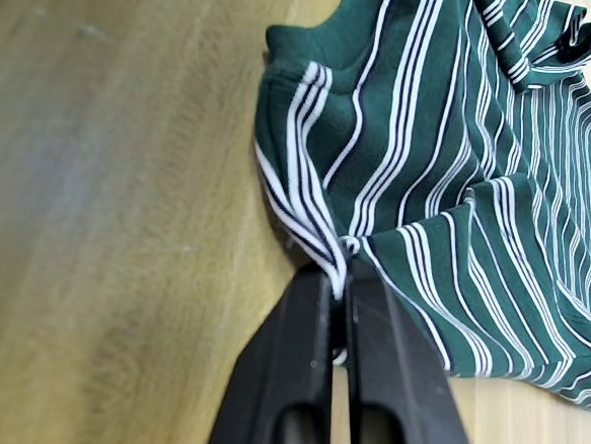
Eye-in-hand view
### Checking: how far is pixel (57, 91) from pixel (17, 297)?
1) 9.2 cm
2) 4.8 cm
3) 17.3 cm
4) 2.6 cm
2

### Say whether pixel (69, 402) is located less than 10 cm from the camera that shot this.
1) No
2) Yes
2

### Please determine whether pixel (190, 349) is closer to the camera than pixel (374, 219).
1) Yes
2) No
1

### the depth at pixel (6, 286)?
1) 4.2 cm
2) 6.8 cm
2

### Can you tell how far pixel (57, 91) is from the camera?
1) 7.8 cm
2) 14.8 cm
1

